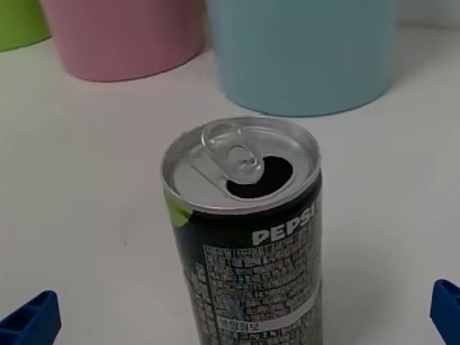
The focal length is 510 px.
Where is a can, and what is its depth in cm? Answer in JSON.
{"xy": [247, 219], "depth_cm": 14.8}
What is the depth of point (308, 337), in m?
0.192
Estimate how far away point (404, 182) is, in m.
0.307
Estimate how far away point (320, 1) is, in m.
0.332
